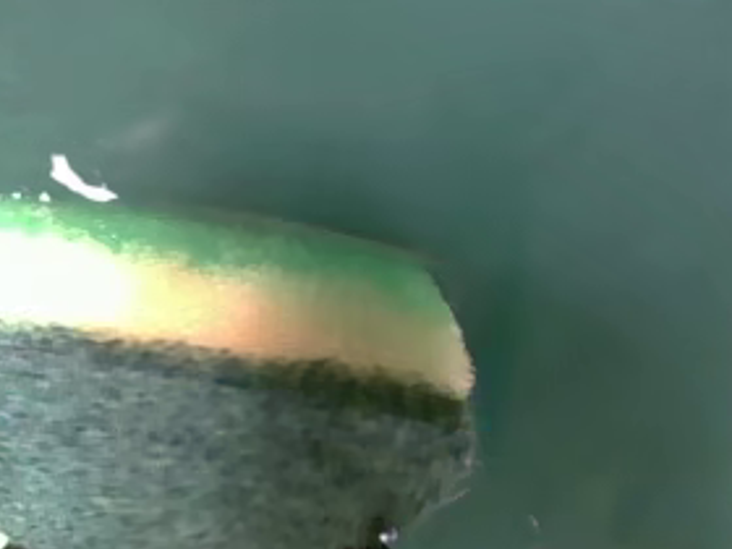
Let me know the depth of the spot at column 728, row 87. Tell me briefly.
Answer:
9.7 cm.
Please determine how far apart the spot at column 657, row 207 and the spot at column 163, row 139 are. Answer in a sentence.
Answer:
That's roughly 5.5 cm.
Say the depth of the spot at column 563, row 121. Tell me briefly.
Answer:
9.6 cm or so.
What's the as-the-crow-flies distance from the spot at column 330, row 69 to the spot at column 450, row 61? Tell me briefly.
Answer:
Around 1.3 cm, point to point.
